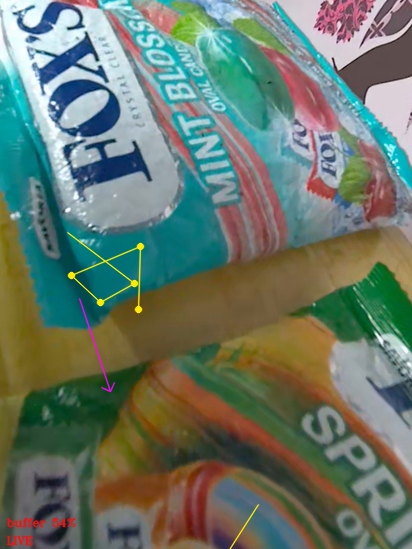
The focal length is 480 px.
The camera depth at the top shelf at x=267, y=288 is 16.0 centimetres.
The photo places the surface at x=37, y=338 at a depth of 12.6 centimetres.
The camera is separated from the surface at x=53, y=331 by 12.8 centimetres.
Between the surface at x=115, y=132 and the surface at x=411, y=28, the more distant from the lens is the surface at x=411, y=28.
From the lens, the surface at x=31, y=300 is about 13.0 centimetres away.
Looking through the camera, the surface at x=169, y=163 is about 13.5 centimetres away.
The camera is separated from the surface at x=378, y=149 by 18.4 centimetres.
